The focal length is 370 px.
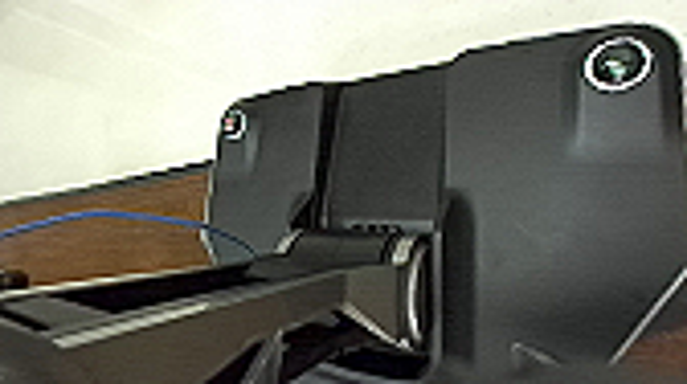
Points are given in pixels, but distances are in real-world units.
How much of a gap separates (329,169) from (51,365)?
46.8 centimetres

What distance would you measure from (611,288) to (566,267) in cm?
4.1

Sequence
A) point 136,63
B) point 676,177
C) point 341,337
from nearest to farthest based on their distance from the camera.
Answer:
point 341,337
point 676,177
point 136,63

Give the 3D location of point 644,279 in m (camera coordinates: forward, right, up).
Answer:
(0.352, 0.287, -0.084)

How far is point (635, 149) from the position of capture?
0.367 m

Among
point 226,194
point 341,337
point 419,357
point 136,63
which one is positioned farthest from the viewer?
point 136,63

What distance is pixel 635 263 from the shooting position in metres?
0.357

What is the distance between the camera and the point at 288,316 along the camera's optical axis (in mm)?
229

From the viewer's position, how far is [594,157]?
1.258 feet

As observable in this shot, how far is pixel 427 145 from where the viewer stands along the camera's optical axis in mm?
508

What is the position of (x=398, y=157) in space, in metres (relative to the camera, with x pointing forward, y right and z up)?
(0.527, 0.080, 0.050)

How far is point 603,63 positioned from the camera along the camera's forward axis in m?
0.383

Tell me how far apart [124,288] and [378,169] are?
373mm

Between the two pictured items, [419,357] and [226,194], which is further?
[226,194]

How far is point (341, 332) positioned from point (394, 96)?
1.221 feet

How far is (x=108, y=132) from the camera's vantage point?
4.306 ft

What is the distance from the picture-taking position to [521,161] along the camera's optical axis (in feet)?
1.361

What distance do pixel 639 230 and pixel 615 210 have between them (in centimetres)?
2.7

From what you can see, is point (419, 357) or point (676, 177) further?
point (419, 357)

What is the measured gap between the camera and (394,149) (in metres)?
0.534

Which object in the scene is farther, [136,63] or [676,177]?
[136,63]

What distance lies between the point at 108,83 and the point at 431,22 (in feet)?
3.810

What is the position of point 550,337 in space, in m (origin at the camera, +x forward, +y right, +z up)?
(0.380, 0.213, -0.150)
